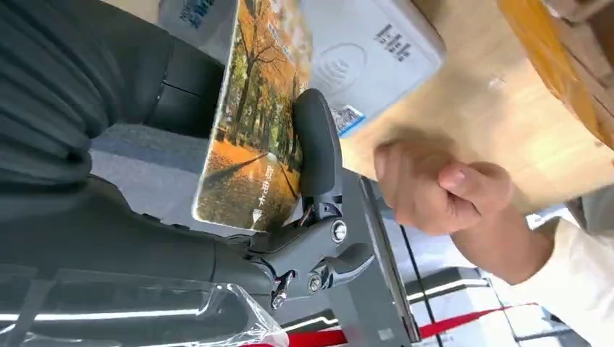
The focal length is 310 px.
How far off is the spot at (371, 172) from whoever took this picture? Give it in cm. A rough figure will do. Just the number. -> 30
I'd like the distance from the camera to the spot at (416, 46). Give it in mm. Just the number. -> 148
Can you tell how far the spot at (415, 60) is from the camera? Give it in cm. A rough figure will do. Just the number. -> 16
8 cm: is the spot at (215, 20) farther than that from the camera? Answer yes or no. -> yes
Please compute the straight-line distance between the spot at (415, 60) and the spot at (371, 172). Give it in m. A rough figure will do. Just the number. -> 0.16
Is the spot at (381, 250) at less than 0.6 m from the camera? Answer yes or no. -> no
